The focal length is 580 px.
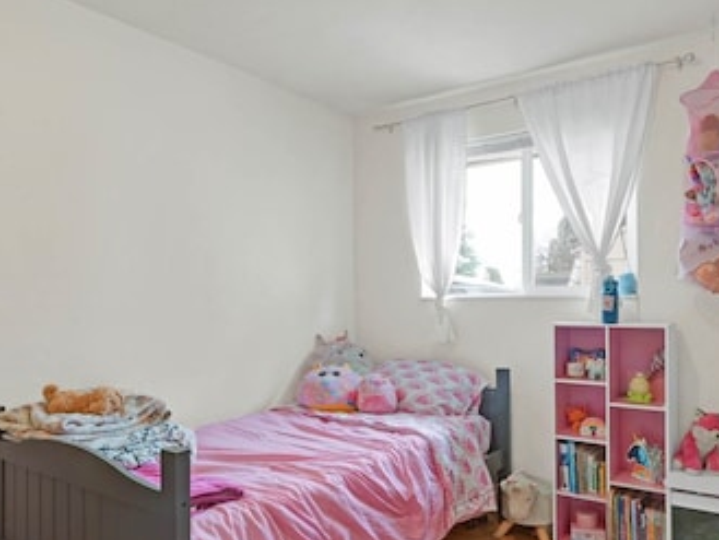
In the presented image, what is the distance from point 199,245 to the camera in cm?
302

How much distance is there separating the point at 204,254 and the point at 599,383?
208 cm

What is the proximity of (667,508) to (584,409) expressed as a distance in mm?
666

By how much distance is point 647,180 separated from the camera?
9.32 feet

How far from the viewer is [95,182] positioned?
263 cm

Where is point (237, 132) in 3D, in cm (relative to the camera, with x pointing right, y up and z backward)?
(-64, 71, -327)

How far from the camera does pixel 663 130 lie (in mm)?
2815

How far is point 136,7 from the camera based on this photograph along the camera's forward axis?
2.68 metres

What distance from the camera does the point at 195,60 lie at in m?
3.10

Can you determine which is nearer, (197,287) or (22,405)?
(22,405)

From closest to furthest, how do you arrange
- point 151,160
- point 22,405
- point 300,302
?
point 22,405
point 151,160
point 300,302

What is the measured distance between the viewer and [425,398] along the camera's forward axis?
121 inches

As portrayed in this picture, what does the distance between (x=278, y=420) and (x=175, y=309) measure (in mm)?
753

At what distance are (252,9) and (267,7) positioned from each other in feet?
0.24

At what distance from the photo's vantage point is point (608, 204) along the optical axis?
2.87 metres

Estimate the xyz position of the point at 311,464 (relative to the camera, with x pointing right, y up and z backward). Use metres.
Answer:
(-0.18, -0.76, -2.18)

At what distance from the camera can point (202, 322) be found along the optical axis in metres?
2.99

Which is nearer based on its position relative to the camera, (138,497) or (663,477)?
(138,497)

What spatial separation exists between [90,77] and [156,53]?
379mm

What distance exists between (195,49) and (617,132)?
212cm

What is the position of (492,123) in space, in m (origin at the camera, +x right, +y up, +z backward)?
(0.78, 0.82, -3.41)

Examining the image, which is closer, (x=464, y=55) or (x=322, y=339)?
(x=464, y=55)

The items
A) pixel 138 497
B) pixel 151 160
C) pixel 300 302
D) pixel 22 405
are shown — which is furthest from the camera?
pixel 300 302
